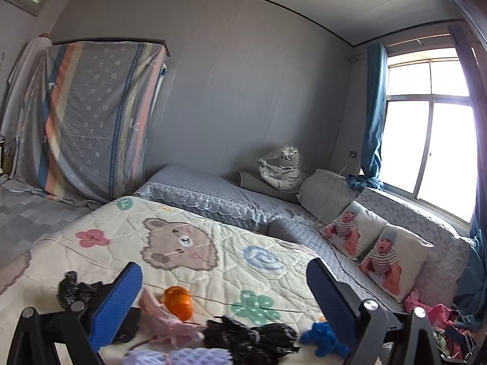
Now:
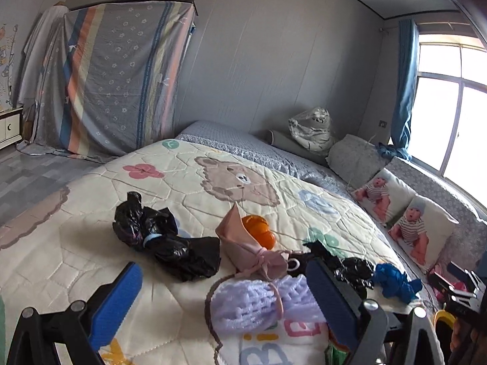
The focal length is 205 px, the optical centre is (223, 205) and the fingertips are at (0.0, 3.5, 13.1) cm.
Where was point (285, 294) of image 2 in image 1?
[178, 364]
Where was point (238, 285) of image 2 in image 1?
[133, 355]
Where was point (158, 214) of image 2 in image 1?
[88, 290]
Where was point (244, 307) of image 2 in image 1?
out of view
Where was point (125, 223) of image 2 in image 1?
[63, 297]
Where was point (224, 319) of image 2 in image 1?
out of view
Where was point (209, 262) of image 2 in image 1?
[128, 330]
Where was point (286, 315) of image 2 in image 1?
out of view
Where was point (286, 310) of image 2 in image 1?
out of view
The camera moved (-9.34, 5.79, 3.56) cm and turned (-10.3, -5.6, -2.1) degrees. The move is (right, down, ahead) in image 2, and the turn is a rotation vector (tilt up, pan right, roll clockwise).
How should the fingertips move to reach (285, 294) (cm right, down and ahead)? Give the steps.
Same point in image 1: (178, 364)
Lens distortion: too large to triangulate
Estimated depth ≈ 16.3 cm
Right of the camera ≈ 5.4 cm
Down from the camera ≈ 7.9 cm
Offset = (right, down, depth) - fingertips = (5.4, 7.9, 16.3) - (0.0, 3.5, 13.1) = (5.4, 4.4, 3.2) cm
Would closing now pinch that exact spot? no
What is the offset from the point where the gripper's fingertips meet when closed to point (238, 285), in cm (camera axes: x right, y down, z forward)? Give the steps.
Same point in image 1: (133, 355)
Lens distortion: too large to triangulate
Estimated depth ≈ 15.4 cm
Right of the camera ≈ 1.2 cm
Down from the camera ≈ 6.4 cm
Offset = (right, down, depth) - fingertips = (1.2, 6.4, 15.4) - (0.0, 3.5, 13.1) = (1.2, 2.9, 2.3) cm
Would closing now pinch that exact spot? no
